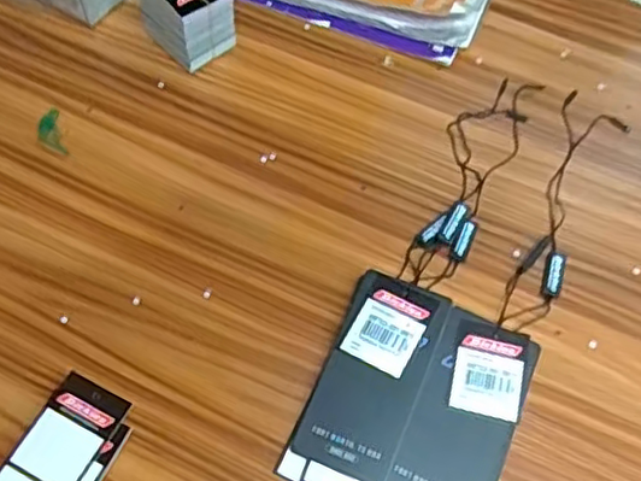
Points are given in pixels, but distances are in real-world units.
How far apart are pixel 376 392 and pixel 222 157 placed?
0.581 feet

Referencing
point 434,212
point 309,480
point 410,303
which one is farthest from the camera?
point 434,212

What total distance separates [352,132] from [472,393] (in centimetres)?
18.2

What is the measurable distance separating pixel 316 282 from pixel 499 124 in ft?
0.53

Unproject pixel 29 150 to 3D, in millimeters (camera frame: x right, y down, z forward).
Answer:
(-181, -56, 454)

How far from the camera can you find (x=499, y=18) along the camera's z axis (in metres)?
0.53

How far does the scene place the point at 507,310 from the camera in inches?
16.17

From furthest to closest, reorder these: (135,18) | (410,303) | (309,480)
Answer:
(135,18)
(410,303)
(309,480)

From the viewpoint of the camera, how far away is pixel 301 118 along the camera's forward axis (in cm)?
47.9

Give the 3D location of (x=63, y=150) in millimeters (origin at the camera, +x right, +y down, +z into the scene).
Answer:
(-160, -56, 457)

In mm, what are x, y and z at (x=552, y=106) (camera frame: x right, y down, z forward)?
(146, -84, 490)

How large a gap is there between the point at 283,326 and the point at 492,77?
0.22 m

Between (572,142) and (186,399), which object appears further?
(572,142)

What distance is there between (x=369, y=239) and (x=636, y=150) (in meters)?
0.18

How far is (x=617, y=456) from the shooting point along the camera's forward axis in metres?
0.38

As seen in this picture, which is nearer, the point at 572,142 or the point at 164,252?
the point at 164,252

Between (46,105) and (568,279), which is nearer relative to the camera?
(568,279)

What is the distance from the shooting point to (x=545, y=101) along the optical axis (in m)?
0.49

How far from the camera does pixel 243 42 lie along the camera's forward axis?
0.51 m

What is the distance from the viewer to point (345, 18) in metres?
0.52

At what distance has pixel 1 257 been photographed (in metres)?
0.42

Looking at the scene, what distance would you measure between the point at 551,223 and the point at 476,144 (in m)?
0.07

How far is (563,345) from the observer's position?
403 millimetres
